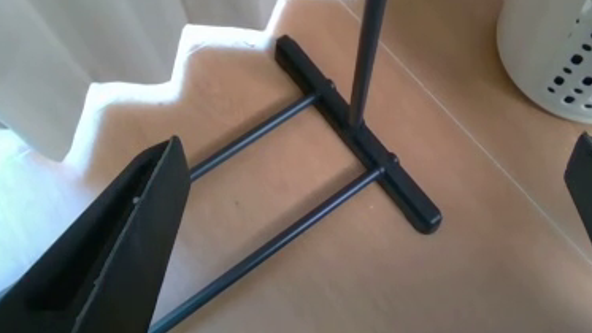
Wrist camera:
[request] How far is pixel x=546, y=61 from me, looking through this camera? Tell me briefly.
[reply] Roughly 0.747 m from the viewpoint.
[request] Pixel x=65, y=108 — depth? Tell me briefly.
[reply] Close to 0.784 m.
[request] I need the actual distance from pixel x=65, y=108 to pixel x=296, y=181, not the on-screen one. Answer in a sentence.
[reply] My estimate is 0.352 m.
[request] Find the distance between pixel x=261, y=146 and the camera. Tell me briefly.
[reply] 0.851 m.
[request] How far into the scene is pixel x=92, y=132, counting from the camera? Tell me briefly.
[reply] About 0.867 m from the camera.
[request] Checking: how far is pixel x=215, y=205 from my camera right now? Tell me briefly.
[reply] Depth: 0.815 m.
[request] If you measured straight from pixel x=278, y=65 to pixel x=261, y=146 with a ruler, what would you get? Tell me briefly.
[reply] Approximately 0.156 m.
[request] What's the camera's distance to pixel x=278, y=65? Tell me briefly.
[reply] Around 0.909 m.
